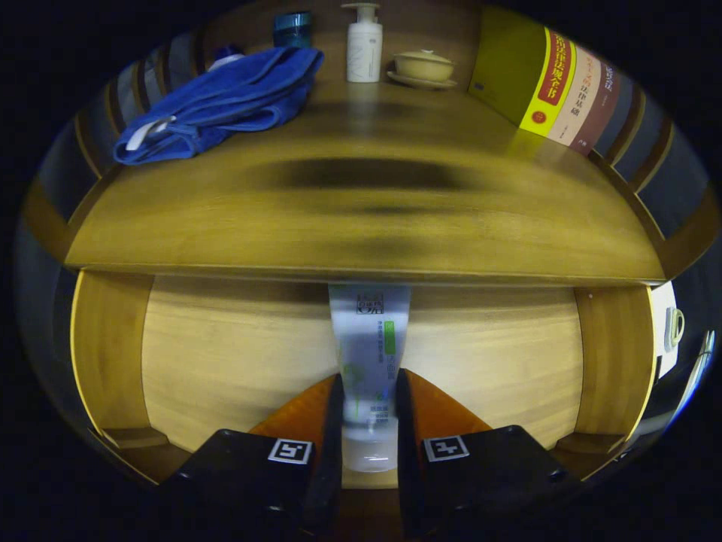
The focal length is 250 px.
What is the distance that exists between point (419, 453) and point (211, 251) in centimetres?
11.9

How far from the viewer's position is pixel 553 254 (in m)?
0.090

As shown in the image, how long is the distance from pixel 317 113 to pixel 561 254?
0.205 meters

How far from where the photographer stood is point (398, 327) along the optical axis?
0.120 metres

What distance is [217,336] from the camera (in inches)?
7.61

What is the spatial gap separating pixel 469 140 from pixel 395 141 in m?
0.058

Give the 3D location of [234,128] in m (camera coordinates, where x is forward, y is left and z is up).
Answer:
(0.132, 0.093, 0.120)

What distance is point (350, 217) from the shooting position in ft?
0.323

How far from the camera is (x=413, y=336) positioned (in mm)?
191

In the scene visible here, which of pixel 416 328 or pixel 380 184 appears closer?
pixel 380 184

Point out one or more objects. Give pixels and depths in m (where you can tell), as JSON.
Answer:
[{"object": "small teal jar", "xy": [292, 28]}, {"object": "drawer", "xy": [221, 354], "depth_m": 0.186}, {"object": "blue towel", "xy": [221, 101]}, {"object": "white pump bottle", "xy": [364, 49]}, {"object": "saucer", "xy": [423, 83]}, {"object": "translucent cosmetic tube", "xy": [371, 354]}]

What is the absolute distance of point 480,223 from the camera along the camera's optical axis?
98mm

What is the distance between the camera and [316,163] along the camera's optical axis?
0.390ft

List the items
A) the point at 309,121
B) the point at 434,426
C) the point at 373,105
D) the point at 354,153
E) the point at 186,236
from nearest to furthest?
1. the point at 434,426
2. the point at 186,236
3. the point at 354,153
4. the point at 309,121
5. the point at 373,105

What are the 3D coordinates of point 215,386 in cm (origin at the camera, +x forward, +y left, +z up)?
(17.2, 13.5, -11.9)

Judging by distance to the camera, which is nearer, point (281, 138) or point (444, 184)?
point (444, 184)

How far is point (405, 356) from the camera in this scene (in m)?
0.183
